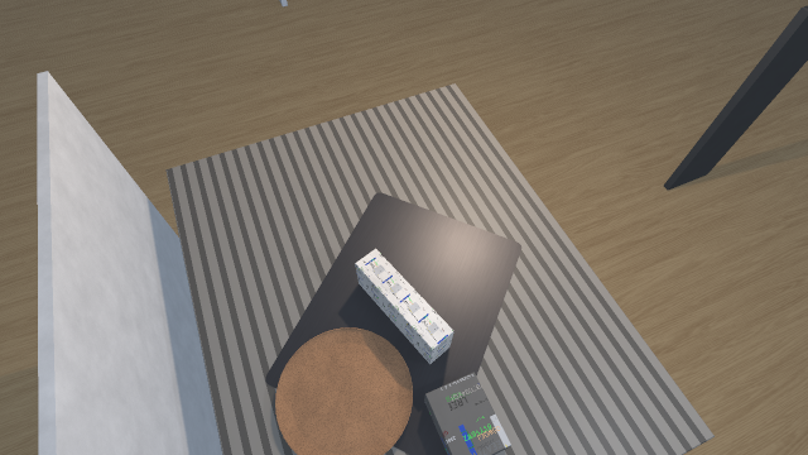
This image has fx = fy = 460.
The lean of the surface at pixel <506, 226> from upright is 90 degrees.
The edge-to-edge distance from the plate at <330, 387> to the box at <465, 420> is 0.9 inches.
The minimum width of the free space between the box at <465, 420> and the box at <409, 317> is 2.4 inches.
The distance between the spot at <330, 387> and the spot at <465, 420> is 10.9 inches.
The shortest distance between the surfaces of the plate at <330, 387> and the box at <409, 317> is 1.4 inches.
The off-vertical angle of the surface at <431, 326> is 90 degrees.
